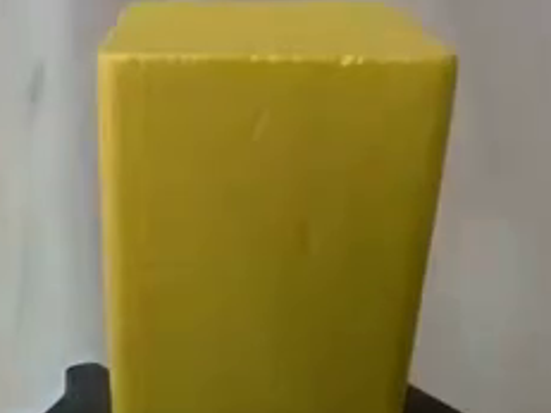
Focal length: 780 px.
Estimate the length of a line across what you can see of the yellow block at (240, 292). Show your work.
True size ≈ 2.7 cm
Edge pixels: (108, 292), (418, 292)
Apparent size = 418 - 108 = 310 px
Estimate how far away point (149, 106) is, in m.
0.062
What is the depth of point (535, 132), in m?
0.231
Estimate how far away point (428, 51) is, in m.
0.060
